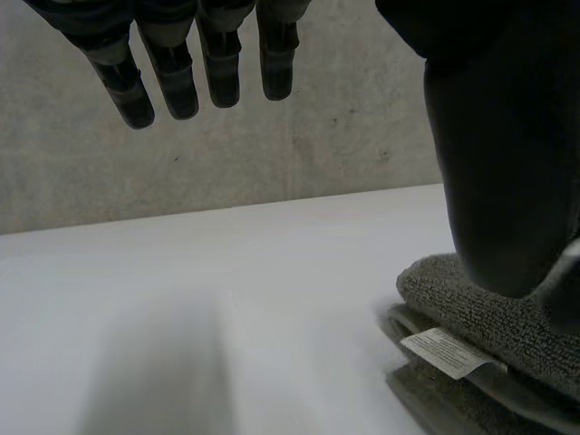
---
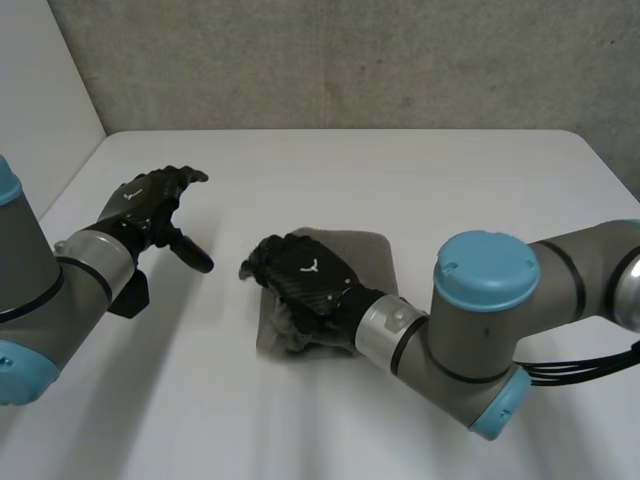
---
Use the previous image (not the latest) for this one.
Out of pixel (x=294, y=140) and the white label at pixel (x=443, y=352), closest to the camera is the white label at pixel (x=443, y=352).
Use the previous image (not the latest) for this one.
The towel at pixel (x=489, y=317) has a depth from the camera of 202 millimetres.
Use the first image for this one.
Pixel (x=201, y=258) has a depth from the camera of 454 millimetres.
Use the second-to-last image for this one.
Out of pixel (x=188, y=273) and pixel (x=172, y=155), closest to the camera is pixel (x=188, y=273).
